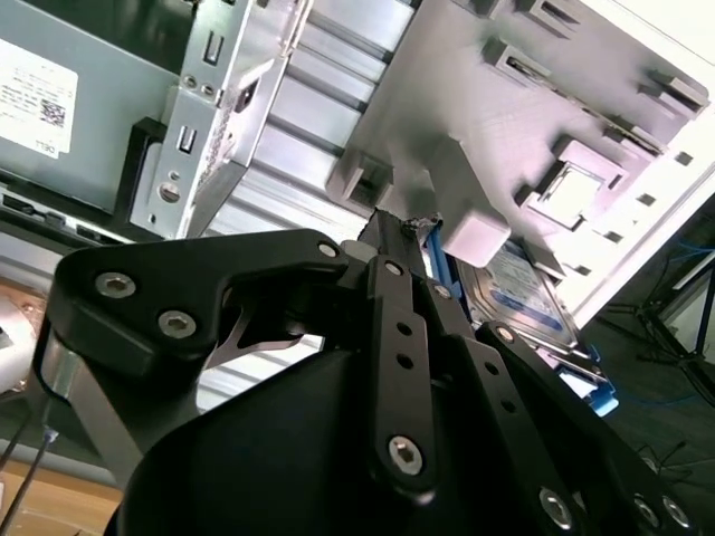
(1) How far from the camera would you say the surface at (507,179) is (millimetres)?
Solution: About 356 mm
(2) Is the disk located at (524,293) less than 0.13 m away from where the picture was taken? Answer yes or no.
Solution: No
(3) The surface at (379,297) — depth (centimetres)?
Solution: About 10.2 cm
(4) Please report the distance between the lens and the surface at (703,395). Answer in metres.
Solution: About 1.060 m
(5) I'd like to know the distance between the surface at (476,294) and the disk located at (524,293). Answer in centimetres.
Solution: About 5.7 cm
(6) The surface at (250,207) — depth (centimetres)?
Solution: About 38.4 cm
